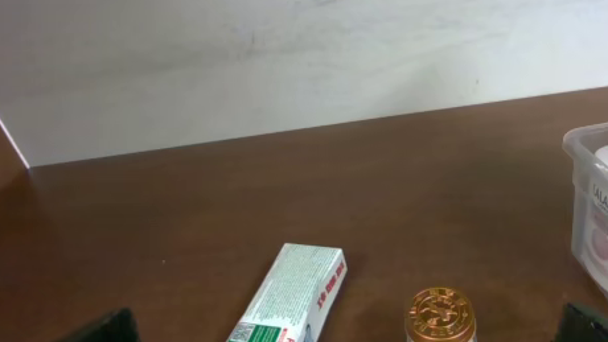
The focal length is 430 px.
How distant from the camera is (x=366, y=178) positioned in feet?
1.556

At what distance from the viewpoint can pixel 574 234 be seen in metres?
0.295

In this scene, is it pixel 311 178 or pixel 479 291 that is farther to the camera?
pixel 311 178

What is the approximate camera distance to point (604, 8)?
508mm

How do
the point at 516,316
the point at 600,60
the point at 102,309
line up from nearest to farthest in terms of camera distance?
1. the point at 516,316
2. the point at 102,309
3. the point at 600,60

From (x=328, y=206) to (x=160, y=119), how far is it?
0.341 metres

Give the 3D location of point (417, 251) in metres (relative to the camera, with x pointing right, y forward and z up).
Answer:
(0.096, 0.355, -0.068)

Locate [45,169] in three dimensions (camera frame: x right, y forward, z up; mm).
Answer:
(-397, 710, 2)

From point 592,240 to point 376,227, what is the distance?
0.589ft

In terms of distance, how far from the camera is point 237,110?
0.640m

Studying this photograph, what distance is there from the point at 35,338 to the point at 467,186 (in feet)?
1.325

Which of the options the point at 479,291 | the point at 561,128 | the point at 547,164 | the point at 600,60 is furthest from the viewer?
the point at 600,60

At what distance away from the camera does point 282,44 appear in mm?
586

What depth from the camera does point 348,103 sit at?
614mm

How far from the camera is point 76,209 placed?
1.853ft

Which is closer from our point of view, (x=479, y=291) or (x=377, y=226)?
(x=479, y=291)

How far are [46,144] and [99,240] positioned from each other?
30.8 centimetres

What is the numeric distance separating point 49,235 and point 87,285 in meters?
0.139

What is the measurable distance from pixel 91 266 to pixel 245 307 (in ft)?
0.628

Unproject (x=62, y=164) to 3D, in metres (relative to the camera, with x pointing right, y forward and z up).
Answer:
(-0.376, 0.718, 0.010)

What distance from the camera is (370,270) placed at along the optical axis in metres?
0.349

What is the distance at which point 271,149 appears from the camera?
23.45 inches

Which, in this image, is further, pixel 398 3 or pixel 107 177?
pixel 107 177
